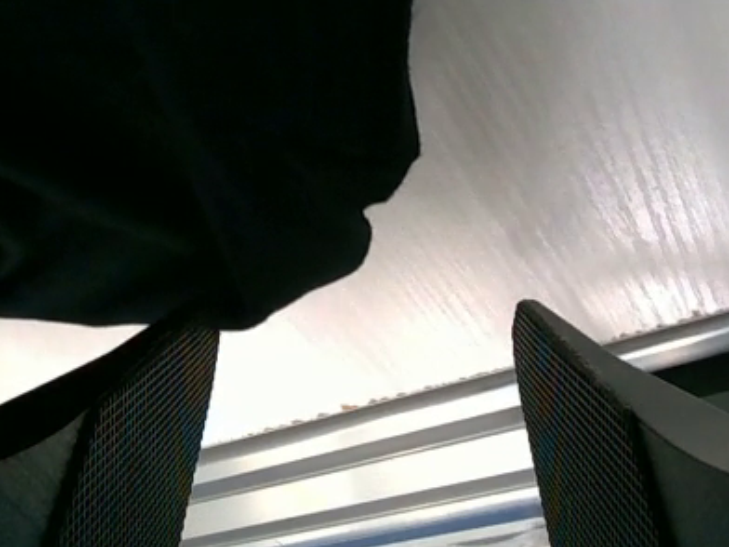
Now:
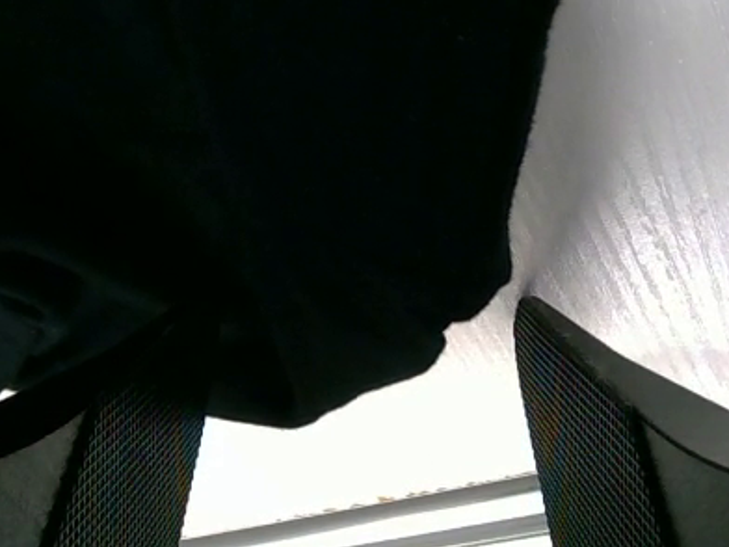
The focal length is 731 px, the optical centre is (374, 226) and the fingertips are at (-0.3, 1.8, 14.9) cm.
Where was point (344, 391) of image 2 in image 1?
[290, 292]
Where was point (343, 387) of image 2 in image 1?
[288, 288]
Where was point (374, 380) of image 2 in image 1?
[316, 278]
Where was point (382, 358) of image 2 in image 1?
[319, 253]
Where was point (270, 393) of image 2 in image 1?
[218, 300]
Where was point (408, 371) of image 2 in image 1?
[346, 265]
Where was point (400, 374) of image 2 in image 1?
[340, 270]
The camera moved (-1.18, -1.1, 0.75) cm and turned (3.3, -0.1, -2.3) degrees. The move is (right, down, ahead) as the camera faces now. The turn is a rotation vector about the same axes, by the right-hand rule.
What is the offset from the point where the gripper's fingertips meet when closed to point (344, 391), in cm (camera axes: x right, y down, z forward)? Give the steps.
Same point in image 1: (290, 292)
Lens distortion: small
With the camera's turn undone = (290, 292) rotated by (-3.3, 0.1, 2.3) degrees = (287, 331)
Disparity in y = 331 − 391 = -60 px
Pixels from centre = 331 − 226 = 105 px
Depth = (focal length × move down − pixels from centre × move ahead) ÷ disparity = (731 × (-1.1) − 105 × 0.75) ÷ (-60) = (-804.1 − 78.75) ÷ (-60) = -882.85 ÷ (-60) = 14.7 cm
Right of the camera = (x − centre x) × depth ÷ focal length = (344 − 374) × 14.7 ÷ 731 = -0.6 cm
Down from the camera = (y − centre y) × depth ÷ focal length = (391 − 226) × 14.7 ÷ 731 = 3.3 cm
From the fingertips = (right, down, depth) − fingertips = (-0.6, 3.3, 14.7) − (-0.3, 1.8, 14.9) = (-0.3, 1.5, -0.2) cm
Between the fingers? yes
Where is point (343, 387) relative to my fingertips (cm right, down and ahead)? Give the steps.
Same point in image 1: (288, 288)
Lens distortion: small
With the camera's turn undone = (288, 288) rotated by (-3.3, 0.1, 2.3) degrees = (285, 327)
Disparity in y = 327 − 387 = -60 px
Pixels from centre = 327 − 226 = 101 px
Depth = (focal length × move down − pixels from centre × move ahead) ÷ disparity = (731 × (-1.1) − 101 × 0.75) ÷ (-60) = (-804.1 − 75.75) ÷ (-60) = -879.85 ÷ (-60) = 14.7 cm
Right of the camera = (x − centre x) × depth ÷ focal length = (343 − 374) × 14.7 ÷ 731 = -0.6 cm
Down from the camera = (y − centre y) × depth ÷ focal length = (387 − 226) × 14.7 ÷ 731 = 3.2 cm
From the fingertips = (right, down, depth) − fingertips = (-0.6, 3.2, 14.7) − (-0.3, 1.8, 14.9) = (-0.3, 1.4, -0.2) cm
Between the fingers? yes
